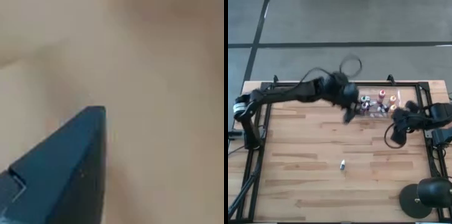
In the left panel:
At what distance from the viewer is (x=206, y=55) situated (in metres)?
0.31

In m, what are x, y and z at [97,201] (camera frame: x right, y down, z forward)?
(-0.003, 0.017, 0.097)

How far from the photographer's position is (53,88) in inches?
11.83

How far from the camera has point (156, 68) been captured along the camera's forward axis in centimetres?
30.8

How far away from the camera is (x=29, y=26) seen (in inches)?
11.89

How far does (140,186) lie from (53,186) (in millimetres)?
233

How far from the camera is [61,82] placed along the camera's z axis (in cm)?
30.1

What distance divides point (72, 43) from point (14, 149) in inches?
2.81

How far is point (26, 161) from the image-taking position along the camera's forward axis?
81 millimetres

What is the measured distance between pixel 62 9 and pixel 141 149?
9.8cm

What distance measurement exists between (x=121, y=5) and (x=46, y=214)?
258 millimetres

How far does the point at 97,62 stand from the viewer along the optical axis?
0.30 metres

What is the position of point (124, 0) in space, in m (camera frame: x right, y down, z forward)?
(0.008, -0.071, 0.309)

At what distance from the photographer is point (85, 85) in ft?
0.99

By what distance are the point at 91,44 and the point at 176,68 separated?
5.5cm

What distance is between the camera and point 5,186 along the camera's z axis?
0.07 meters

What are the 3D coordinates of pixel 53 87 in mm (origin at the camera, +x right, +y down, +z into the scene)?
(-35, -16, 301)
